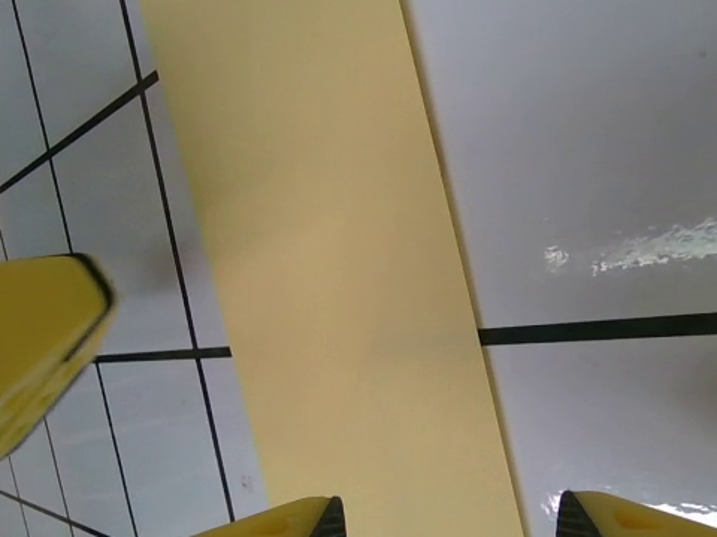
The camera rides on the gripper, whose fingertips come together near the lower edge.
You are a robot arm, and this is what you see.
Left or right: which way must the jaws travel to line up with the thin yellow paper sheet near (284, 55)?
From what I can see, left.
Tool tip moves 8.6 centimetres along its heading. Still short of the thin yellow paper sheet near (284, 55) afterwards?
yes
